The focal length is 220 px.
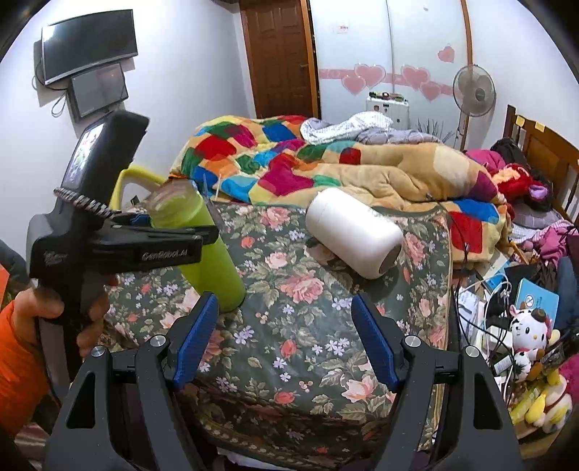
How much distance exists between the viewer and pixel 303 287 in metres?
0.31

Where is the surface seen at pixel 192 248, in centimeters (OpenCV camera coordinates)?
(-6.1, 0.6, 14.4)

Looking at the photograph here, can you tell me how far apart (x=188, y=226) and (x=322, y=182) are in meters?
0.55

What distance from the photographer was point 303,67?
2.03 metres

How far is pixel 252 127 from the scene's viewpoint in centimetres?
97.2

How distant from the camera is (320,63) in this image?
154.7 cm

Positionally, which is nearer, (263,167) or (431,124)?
(263,167)

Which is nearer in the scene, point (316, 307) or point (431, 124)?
point (316, 307)

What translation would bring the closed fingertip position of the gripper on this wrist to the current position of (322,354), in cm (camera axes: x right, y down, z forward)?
(4.6, 9.8, 10.6)

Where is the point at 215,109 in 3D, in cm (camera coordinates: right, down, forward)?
(-69.9, -136.9, 199.0)

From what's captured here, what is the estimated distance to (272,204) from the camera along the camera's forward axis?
605mm

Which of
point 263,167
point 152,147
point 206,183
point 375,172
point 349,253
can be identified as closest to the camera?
point 349,253

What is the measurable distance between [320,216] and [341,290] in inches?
4.20

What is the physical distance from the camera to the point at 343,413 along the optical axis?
183 millimetres

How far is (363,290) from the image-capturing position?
28.8 centimetres

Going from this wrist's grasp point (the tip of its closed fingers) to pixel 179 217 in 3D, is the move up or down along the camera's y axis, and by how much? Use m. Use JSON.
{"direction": "up", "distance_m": 0.057}

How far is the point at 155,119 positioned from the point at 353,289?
69.05 inches

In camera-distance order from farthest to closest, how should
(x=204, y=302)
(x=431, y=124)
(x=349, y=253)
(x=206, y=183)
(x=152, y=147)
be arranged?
(x=431, y=124) > (x=152, y=147) > (x=206, y=183) > (x=349, y=253) > (x=204, y=302)

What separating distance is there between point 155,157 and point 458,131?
242.4cm

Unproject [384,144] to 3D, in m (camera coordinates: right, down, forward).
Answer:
(0.353, -0.329, 0.665)

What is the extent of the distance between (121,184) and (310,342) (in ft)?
4.78

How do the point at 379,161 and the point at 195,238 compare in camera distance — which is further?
the point at 379,161

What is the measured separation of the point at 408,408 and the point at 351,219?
252mm

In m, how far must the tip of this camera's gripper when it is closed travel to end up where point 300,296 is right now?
0.17

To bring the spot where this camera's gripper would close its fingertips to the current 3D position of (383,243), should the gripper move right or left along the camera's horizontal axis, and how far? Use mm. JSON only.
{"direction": "right", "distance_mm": 117}

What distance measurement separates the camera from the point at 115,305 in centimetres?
32.0

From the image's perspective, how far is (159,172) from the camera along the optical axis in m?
1.49
